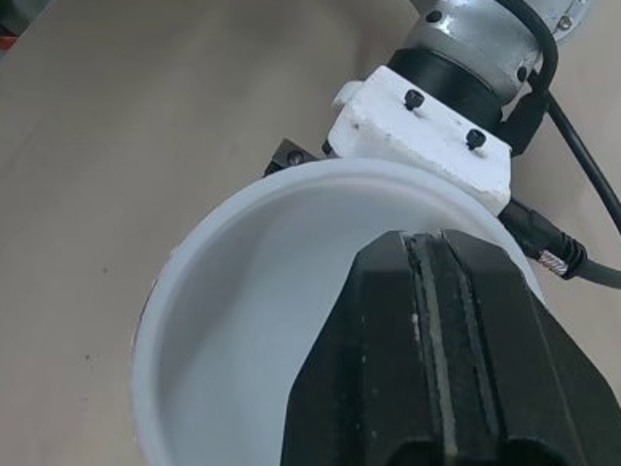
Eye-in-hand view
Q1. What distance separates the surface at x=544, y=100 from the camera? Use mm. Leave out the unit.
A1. 221

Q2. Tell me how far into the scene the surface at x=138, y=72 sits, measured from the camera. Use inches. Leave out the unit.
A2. 10.7

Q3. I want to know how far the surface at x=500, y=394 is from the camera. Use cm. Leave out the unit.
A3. 6.0

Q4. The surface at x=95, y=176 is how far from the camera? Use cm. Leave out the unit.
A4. 26.1

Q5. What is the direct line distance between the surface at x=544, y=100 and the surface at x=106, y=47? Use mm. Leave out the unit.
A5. 183

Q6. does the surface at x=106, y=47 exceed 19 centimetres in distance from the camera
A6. yes

